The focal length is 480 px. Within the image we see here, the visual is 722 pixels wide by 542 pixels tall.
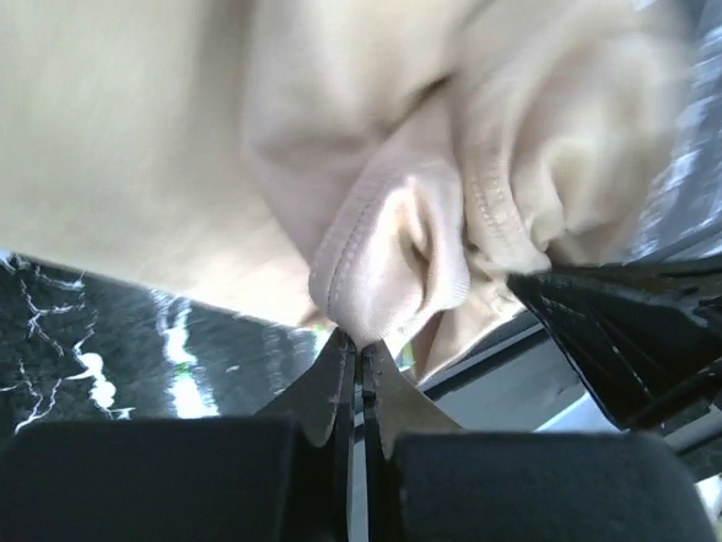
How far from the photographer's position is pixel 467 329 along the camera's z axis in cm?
25.3

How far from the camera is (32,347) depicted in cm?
17.5

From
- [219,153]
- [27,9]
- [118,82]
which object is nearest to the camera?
[27,9]

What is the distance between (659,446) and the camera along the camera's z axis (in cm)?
3.2

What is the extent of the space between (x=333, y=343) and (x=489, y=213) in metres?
0.092

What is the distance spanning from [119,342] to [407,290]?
0.125 metres

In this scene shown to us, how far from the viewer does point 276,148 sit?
0.593 feet

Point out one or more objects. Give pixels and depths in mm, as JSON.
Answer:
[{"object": "tan t-shirt", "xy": [157, 125], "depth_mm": 171}]

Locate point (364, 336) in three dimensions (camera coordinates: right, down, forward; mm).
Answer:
(1, 18, 134)

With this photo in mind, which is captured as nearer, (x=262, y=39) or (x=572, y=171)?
(x=262, y=39)

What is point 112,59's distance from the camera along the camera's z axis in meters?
0.155

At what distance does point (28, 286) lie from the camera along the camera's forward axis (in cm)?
16.7

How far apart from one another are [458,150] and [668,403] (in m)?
0.133

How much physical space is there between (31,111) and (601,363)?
9.30 inches

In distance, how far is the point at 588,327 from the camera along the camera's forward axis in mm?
209

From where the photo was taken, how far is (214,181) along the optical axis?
0.191m

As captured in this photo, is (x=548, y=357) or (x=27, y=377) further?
(x=548, y=357)

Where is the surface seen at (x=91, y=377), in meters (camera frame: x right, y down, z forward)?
(-0.109, 0.043, 0.193)
